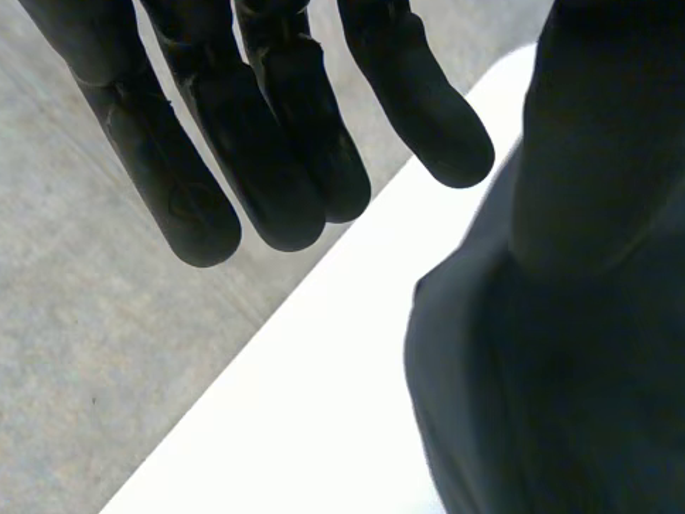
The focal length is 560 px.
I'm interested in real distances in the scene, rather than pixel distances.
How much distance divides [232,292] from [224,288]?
1.3 centimetres

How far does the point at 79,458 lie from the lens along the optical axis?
25.79 inches

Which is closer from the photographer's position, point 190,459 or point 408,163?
point 190,459

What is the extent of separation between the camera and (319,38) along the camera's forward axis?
0.801 meters

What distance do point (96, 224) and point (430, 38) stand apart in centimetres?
59.8

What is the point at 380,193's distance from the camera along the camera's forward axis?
33.84 inches

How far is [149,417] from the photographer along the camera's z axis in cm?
69.6

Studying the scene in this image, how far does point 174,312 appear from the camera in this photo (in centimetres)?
70.8

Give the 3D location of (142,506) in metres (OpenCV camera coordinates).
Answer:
(-0.226, 0.282, 0.628)

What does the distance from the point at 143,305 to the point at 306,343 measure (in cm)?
20.6

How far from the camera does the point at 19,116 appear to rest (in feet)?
1.995

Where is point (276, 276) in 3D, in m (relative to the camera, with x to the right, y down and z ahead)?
(-0.092, 0.028, 0.781)

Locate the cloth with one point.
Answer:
(663, 407)

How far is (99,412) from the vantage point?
66.4cm

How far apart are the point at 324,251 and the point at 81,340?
0.341m

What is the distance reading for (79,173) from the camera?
643 mm
